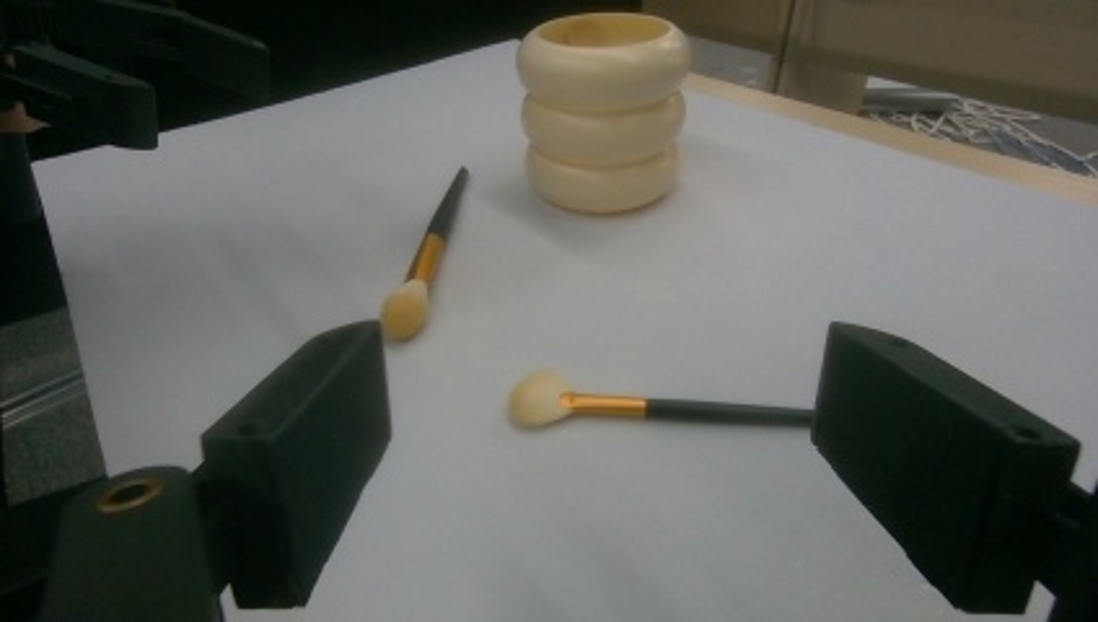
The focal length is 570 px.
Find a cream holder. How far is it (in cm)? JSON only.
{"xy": [604, 60], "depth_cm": 29.8}
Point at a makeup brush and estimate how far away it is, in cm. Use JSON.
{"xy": [405, 307], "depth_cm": 27.3}
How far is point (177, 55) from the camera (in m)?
0.26
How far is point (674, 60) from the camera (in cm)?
31.0
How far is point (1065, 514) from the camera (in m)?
0.06
